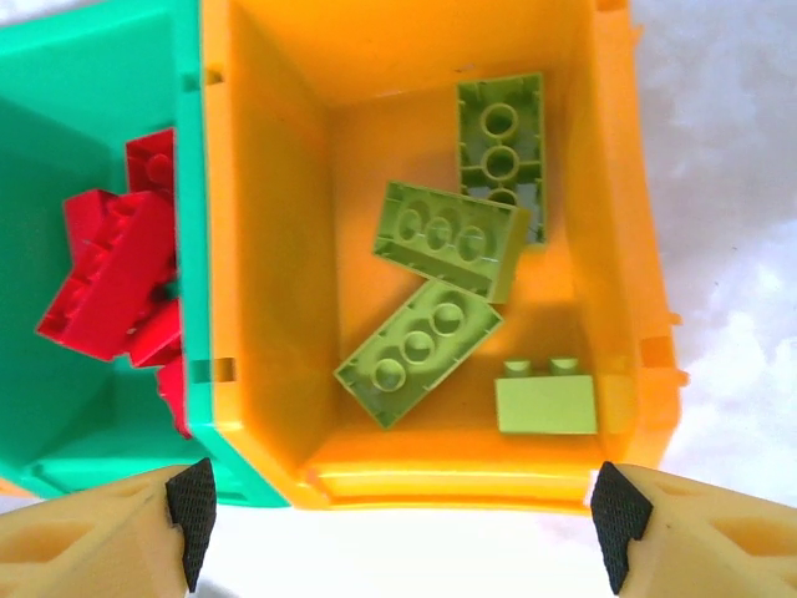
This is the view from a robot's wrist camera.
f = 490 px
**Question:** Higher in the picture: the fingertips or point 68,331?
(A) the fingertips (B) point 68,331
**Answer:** B

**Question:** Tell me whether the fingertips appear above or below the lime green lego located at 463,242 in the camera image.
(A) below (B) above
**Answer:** A

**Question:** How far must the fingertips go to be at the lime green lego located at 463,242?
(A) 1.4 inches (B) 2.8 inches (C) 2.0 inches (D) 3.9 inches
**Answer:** D

